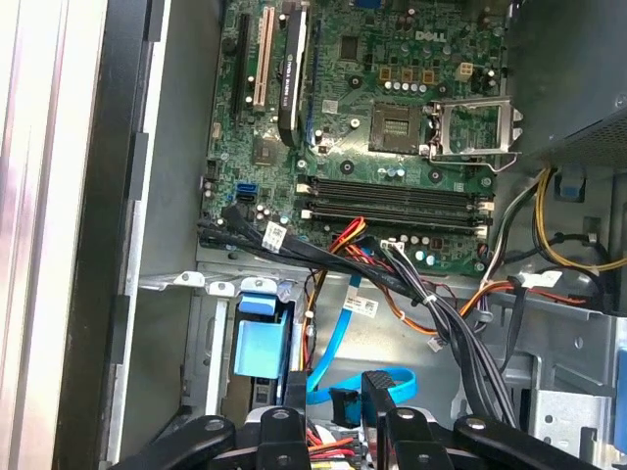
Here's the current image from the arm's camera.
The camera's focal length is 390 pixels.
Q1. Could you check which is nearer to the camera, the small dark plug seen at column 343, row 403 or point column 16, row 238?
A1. The small dark plug seen at column 343, row 403, it seems.

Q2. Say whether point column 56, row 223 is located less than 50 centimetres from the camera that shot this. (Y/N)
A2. Y

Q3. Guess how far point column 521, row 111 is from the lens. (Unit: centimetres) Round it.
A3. I'd say 30 centimetres.

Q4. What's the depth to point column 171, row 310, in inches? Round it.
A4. Its depth is about 12 inches.

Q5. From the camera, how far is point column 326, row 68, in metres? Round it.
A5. It's about 0.34 metres away.

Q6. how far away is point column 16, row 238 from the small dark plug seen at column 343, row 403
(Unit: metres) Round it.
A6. 0.35 metres

